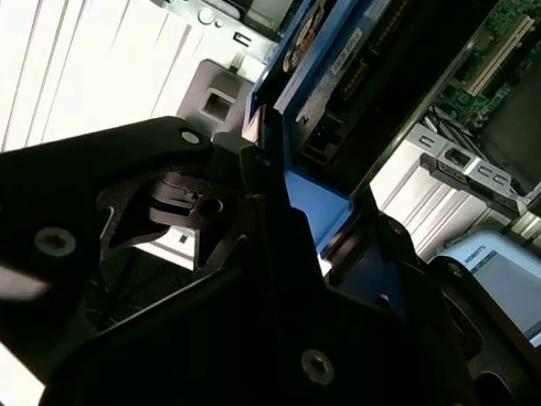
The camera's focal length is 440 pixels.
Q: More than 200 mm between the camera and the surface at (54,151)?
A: no
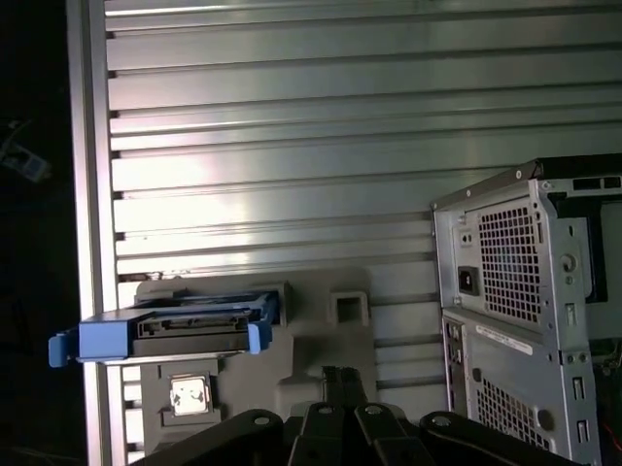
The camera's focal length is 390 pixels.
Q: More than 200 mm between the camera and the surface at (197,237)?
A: yes
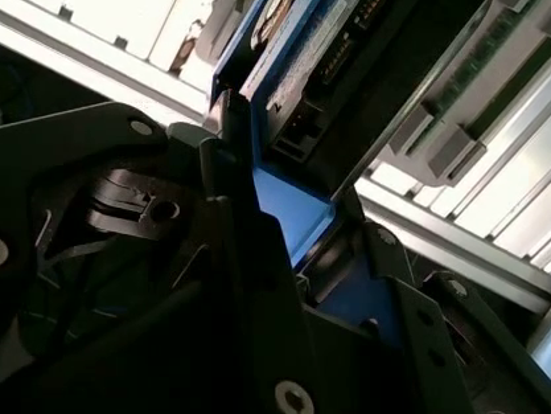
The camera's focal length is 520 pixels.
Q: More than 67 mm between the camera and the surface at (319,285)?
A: yes
